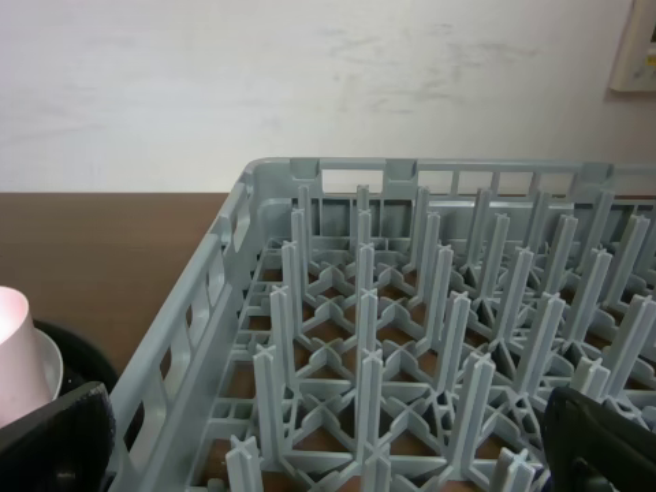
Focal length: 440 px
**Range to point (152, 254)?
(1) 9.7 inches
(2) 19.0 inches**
(2) 19.0 inches

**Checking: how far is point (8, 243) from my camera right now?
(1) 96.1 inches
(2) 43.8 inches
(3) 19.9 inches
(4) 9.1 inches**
(3) 19.9 inches

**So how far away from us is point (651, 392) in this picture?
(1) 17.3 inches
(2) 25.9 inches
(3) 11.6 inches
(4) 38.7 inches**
(3) 11.6 inches

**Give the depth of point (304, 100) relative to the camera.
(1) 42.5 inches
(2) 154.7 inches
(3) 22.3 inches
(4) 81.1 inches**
(3) 22.3 inches

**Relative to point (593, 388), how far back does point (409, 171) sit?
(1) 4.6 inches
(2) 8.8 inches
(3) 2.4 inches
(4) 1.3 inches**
(2) 8.8 inches

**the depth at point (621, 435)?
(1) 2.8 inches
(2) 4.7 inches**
(1) 2.8 inches

